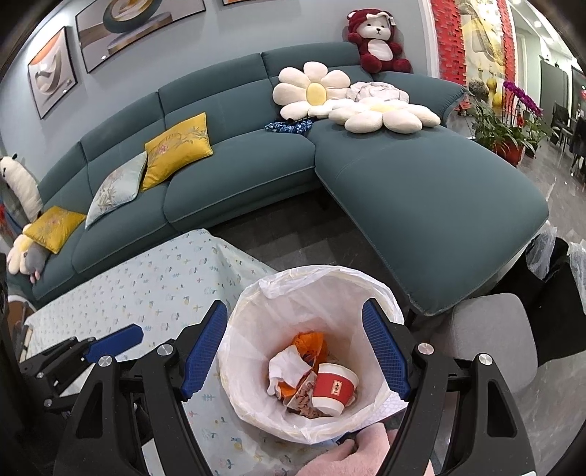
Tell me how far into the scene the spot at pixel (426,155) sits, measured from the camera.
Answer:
0.615 m
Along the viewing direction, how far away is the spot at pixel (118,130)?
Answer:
1.034 m
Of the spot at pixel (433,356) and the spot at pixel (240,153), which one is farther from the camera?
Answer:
The spot at pixel (240,153)
